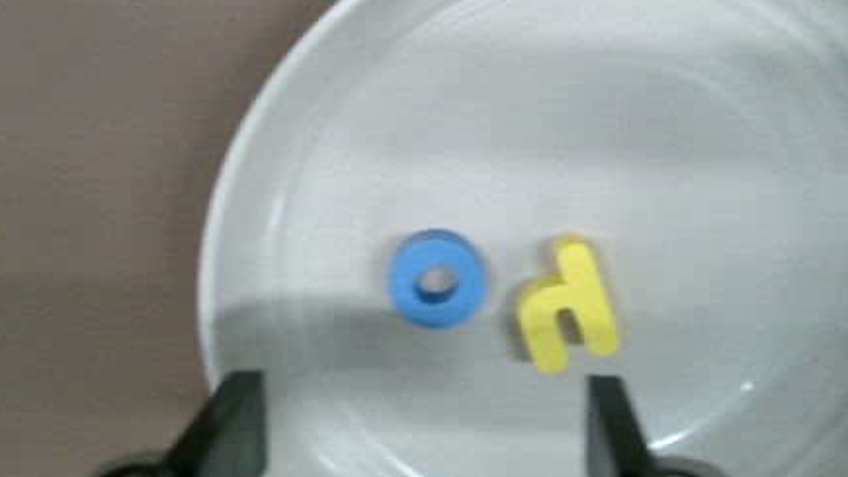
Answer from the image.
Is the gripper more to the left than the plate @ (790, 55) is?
yes
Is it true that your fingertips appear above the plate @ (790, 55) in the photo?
no
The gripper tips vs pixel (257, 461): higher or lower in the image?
higher
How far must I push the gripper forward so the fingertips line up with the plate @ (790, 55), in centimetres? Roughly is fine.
3 cm
